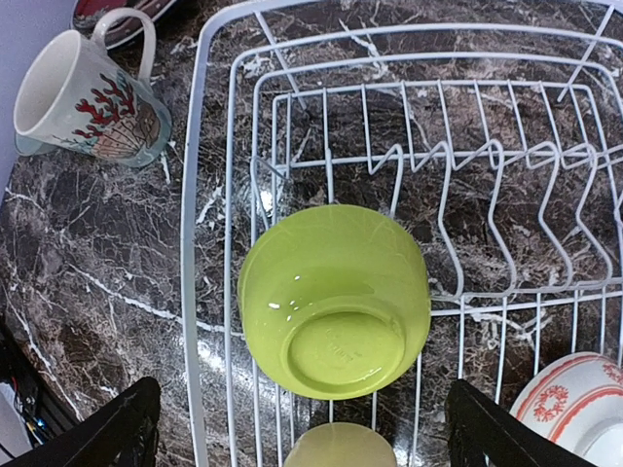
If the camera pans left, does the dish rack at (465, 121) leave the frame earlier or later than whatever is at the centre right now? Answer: earlier
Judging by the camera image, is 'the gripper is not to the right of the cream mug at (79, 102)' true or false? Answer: false
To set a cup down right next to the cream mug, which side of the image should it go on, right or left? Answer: left
